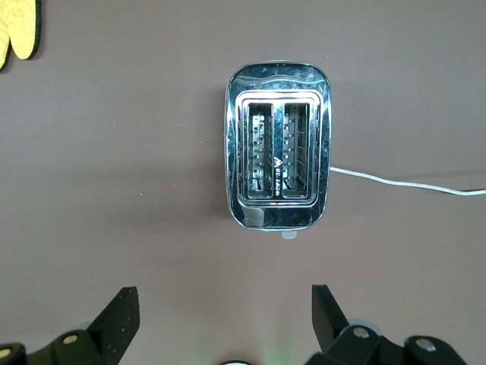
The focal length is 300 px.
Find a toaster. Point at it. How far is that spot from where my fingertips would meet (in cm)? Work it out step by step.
Where the fingertips would meet: at (225, 290), depth ≈ 16.4 cm
Toaster: at (279, 144), depth ≈ 42.8 cm
Forward = object depth - fingertip depth = 42.8 - 16.4 = 26.4 cm
Right of the fingertips ≈ 6.1 cm
Down from the fingertips ≈ -11.7 cm
Total distance = √(forward² + right² + down²) = √(26.4² + 6.1² + (-11.7)²) = 29.5 cm
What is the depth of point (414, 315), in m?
0.68
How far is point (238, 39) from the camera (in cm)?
56.6
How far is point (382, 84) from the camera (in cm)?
57.9
